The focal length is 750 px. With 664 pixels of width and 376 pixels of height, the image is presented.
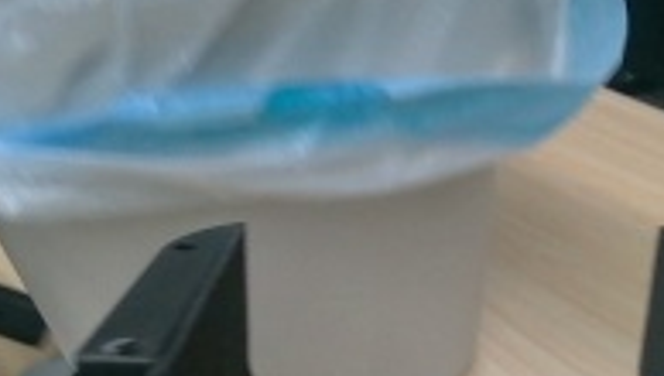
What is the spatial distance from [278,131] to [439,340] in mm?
155

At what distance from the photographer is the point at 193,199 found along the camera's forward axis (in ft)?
0.603

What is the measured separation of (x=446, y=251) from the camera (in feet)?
0.890

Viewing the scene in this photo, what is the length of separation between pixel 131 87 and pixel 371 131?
0.058 metres

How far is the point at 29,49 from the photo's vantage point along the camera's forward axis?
15.9 centimetres

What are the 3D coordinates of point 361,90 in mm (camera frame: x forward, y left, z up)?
(182, -7, 24)

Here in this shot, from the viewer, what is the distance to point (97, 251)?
0.204 meters

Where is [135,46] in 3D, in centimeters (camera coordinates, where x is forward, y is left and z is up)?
(16.2, 4.1, 3.0)

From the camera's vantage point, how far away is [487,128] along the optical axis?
0.201 m

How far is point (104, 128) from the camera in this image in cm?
16.9

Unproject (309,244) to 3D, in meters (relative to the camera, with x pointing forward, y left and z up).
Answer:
(0.225, 0.006, -0.017)

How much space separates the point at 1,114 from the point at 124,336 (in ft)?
0.375

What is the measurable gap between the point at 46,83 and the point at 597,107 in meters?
0.437

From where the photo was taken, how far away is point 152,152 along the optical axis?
0.572 ft

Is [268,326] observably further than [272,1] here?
Yes

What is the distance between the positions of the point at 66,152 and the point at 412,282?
0.137m

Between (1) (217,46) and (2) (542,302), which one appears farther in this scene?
(2) (542,302)

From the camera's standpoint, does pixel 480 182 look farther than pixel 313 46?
Yes

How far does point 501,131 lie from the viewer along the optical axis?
0.203m

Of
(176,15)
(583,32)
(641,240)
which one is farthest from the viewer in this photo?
(641,240)

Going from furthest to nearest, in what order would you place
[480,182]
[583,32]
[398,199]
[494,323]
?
[494,323] → [480,182] → [398,199] → [583,32]

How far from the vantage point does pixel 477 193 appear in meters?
0.268

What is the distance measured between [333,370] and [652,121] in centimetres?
33.9
